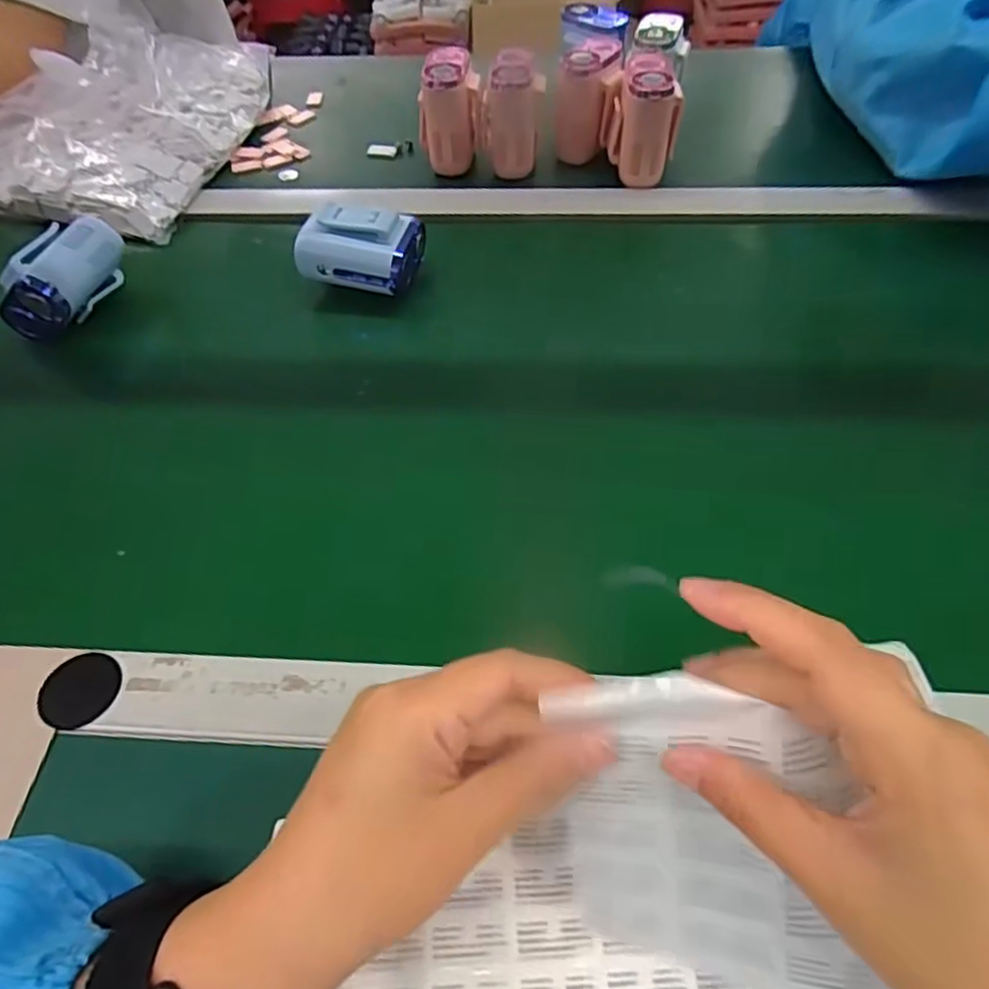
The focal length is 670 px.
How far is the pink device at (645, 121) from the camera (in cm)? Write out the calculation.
Opposite edges: (658, 53), (631, 188)
True span ≈ 11.6 cm
Span in pixels = sqrt((658 - 631)^2 + (188 - 53)^2) = 138 px
Depth = focal length * true span / span in pixels = 670 * 11.6 / 138 = 56.3 cm
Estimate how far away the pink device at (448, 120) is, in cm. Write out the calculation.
Opposite edges: (448, 46), (448, 178)
True span ≈ 11.7 cm
Span in pixels = 178 - 46 = 132 px
Depth = focal length * true span / span in pixels = 670 * 11.7 / 132 = 59.4 cm
